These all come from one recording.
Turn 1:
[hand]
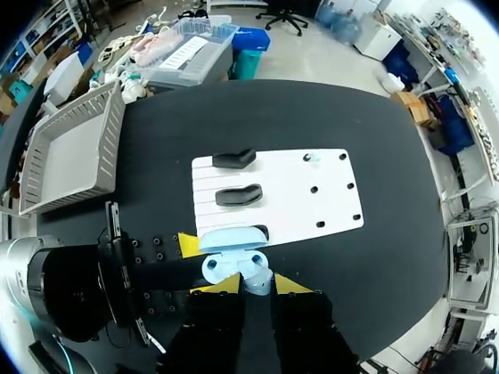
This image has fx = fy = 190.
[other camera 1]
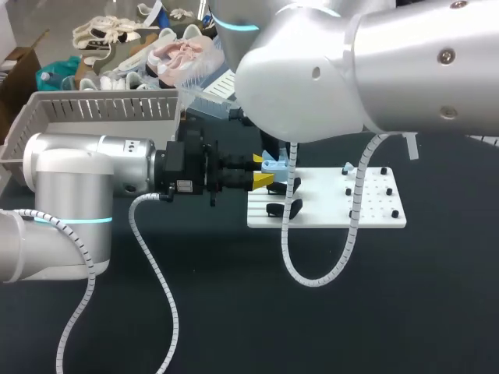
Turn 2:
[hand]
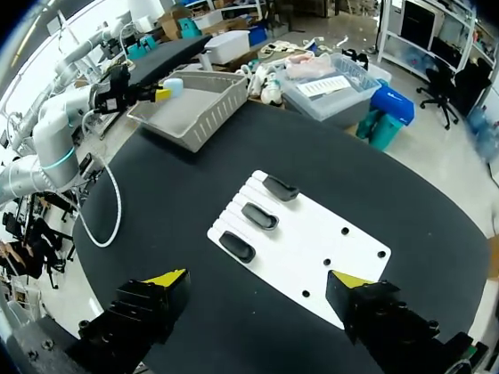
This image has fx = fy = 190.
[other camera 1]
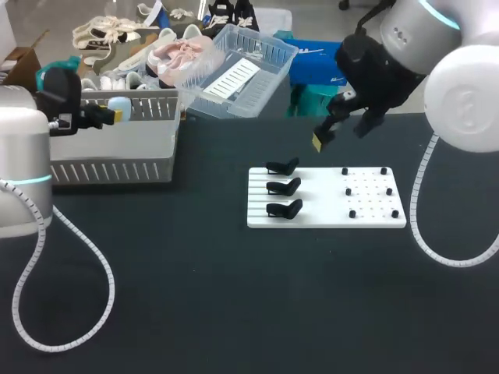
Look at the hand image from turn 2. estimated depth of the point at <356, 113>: 25 in
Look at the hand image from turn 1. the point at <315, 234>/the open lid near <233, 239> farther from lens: The point at <315, 234>
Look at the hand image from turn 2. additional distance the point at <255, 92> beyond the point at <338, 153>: 18 in
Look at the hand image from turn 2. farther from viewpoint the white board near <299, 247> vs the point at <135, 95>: The point at <135, 95>
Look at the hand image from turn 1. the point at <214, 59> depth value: 21 in
